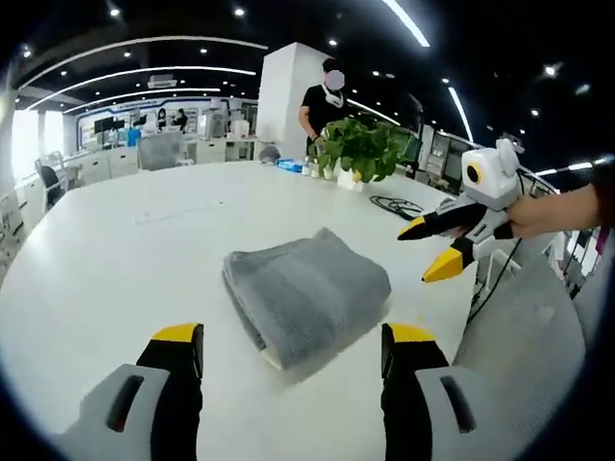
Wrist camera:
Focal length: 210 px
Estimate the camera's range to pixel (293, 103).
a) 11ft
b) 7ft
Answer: a)
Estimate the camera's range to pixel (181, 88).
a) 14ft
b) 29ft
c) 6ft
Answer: a)
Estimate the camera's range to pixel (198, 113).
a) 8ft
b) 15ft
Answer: b)
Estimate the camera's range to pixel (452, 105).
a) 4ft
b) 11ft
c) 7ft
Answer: b)
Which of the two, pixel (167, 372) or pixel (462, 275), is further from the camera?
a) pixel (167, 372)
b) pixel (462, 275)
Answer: b)
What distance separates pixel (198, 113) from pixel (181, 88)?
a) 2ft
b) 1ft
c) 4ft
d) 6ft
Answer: c)
